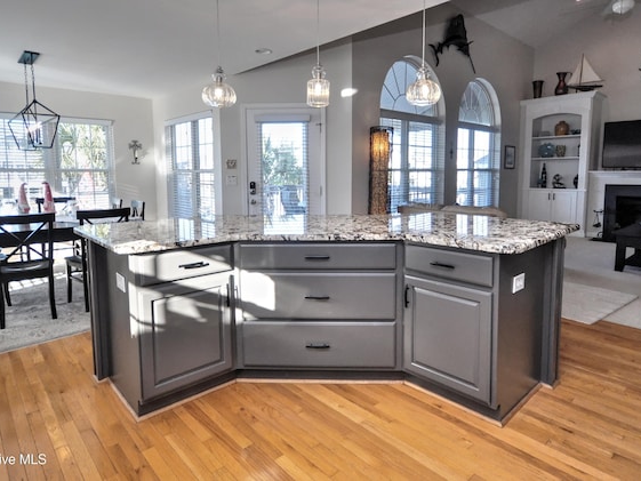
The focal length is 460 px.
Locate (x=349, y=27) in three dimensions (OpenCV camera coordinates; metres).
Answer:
(0.25, -1.88, 4.07)

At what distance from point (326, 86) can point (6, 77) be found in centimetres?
520

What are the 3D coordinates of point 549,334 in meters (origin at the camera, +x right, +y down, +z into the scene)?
(1.29, 0.53, 2.62)

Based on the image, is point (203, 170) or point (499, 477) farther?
point (203, 170)

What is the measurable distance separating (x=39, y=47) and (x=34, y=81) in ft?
6.49

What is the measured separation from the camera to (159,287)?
2.28 meters

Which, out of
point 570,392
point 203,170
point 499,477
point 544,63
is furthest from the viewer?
point 544,63

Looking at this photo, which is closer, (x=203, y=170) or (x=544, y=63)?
(x=203, y=170)

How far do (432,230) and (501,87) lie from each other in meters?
6.66

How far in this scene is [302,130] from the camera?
5.75 metres

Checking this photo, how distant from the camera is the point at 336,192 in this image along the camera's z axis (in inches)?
223

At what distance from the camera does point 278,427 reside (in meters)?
2.25

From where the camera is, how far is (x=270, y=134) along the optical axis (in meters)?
5.85

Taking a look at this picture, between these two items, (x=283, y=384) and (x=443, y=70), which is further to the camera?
(x=443, y=70)

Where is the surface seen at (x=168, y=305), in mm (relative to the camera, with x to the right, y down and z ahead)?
(-774, 332, 2318)

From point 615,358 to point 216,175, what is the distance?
191 inches

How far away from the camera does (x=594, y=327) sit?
12.0 feet

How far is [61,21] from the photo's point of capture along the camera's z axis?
12.4 ft

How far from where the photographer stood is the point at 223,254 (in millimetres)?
2504

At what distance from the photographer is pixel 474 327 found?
227 centimetres

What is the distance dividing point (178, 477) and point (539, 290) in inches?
80.1

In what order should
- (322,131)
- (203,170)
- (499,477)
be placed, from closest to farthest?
1. (499,477)
2. (322,131)
3. (203,170)

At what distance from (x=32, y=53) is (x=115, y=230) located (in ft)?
11.1
